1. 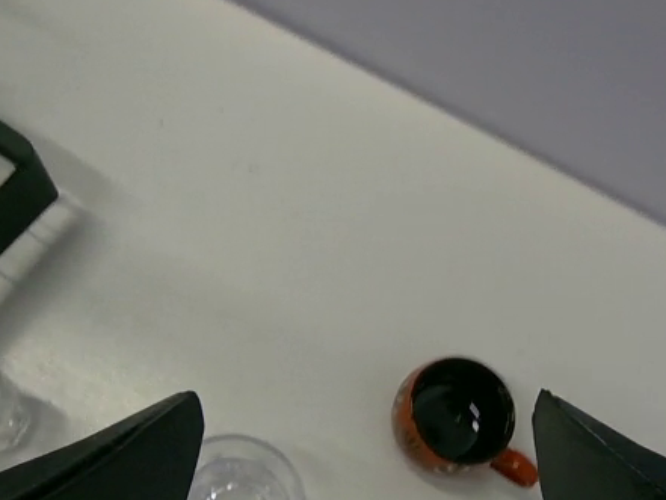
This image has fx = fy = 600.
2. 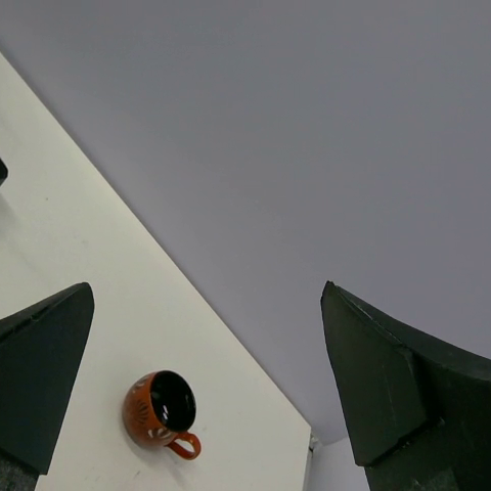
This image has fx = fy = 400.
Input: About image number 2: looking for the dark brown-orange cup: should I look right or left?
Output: left
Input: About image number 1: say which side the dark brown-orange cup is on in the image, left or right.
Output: right
